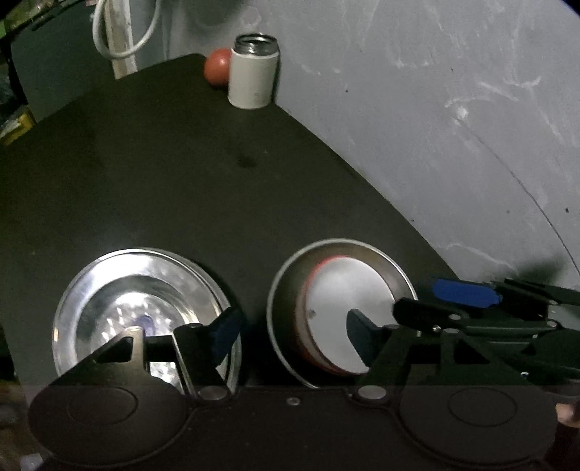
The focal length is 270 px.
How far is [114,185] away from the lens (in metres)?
0.262

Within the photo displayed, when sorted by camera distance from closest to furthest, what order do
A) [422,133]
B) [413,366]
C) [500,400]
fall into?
[500,400], [413,366], [422,133]

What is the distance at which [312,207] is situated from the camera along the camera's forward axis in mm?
296

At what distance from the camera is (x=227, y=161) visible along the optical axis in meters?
0.306

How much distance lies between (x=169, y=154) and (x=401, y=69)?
28.3 centimetres

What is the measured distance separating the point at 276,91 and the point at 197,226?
253 millimetres

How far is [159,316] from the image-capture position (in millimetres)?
205

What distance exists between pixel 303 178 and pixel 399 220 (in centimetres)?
12.8

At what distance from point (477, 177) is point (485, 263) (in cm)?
10.5

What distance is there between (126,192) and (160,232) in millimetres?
75

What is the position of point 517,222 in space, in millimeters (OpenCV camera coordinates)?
(225, -25, 201)

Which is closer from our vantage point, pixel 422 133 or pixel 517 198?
pixel 517 198

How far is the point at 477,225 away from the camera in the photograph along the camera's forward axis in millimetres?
243

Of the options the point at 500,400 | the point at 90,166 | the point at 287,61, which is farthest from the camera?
the point at 287,61

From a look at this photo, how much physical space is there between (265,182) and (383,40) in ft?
0.683

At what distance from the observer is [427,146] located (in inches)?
9.60

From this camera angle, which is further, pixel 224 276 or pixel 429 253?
pixel 429 253

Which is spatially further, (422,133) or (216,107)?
(216,107)

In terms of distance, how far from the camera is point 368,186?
0.329 m

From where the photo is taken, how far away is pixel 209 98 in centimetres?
36.4

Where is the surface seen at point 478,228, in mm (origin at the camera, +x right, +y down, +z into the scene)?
(202, -21, 244)

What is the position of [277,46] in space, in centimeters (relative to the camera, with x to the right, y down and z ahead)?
(-2.2, -27.5, 29.5)

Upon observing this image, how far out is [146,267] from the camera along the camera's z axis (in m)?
0.200
